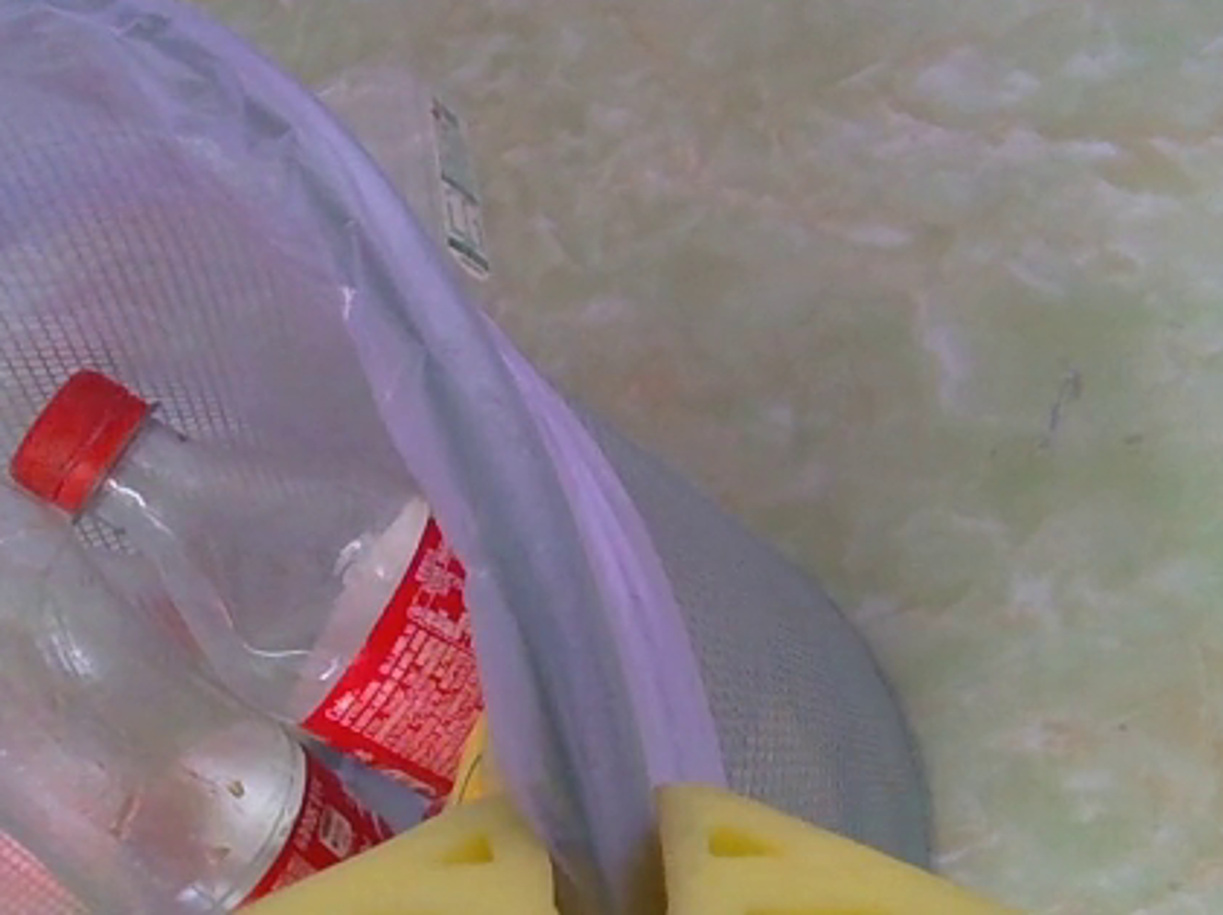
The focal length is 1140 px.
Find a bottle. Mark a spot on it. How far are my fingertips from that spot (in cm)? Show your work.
Where the fingertips would meet: at (610, 842), depth ≈ 9.3 cm
Bottle: at (312, 585), depth ≈ 26.9 cm
Forward = object depth − fingertip depth = 26.9 − 9.3 = 17.6 cm
Right of the fingertips ≈ -6.8 cm
Down from the fingertips ≈ 0.8 cm
Total distance = √(forward² + right² + down²) = √(17.6² + (-6.8)² + 0.8²) = 18.9 cm
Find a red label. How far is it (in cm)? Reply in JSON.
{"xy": [402, 704], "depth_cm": 25.9}
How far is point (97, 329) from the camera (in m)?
0.24
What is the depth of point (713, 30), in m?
0.43
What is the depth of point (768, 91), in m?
0.41
